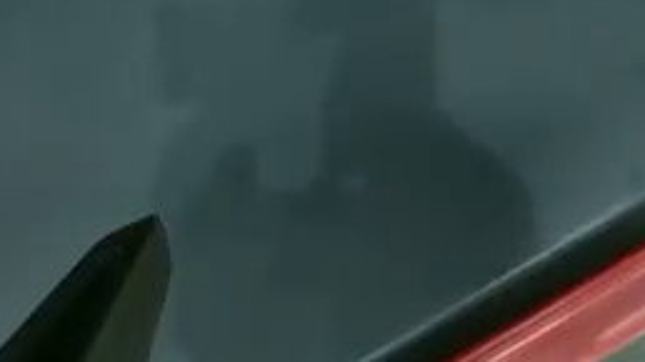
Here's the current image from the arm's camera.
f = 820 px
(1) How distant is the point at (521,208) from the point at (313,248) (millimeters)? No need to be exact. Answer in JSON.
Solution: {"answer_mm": 51}
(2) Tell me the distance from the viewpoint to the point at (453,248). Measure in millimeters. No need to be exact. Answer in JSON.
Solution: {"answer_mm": 196}
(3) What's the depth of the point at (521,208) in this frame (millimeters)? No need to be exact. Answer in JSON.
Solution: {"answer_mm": 196}
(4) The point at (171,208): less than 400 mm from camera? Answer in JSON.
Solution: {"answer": true}
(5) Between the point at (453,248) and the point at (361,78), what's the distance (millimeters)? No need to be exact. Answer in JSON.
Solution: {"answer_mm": 48}
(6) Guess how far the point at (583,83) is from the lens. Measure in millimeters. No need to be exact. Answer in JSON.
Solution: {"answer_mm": 202}
